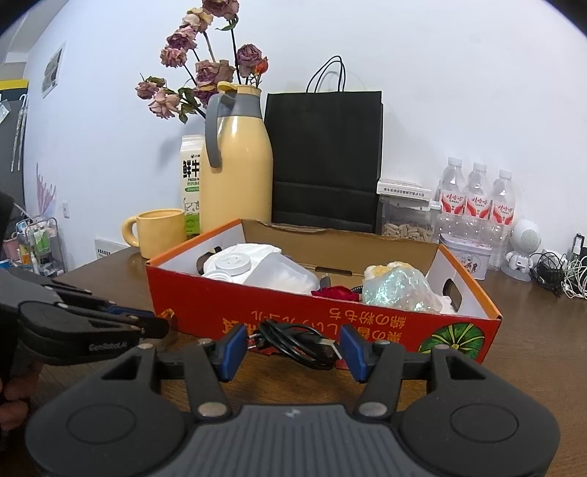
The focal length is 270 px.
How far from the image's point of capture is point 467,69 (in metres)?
0.407

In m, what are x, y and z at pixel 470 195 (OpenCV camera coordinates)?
(0.373, -0.146, 0.475)

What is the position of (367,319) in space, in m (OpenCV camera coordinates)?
(0.055, 0.041, 0.196)

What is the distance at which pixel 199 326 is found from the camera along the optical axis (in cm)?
24.5

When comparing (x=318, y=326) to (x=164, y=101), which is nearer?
(x=318, y=326)

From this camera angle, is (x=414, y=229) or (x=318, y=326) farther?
(x=414, y=229)

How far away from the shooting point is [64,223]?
118.7cm

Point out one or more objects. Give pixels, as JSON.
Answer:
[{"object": "coiled black USB cable", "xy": [293, 343]}]

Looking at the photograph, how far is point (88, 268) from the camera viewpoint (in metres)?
0.389

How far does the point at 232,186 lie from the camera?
0.435m

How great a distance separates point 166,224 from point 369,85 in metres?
0.531

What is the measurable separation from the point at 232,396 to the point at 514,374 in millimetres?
277

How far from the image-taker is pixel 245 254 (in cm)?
32.6

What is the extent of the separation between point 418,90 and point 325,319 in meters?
0.575

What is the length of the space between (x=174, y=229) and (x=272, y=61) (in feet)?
1.650

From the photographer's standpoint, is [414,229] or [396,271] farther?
[414,229]

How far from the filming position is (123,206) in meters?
0.920

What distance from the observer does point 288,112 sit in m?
0.507
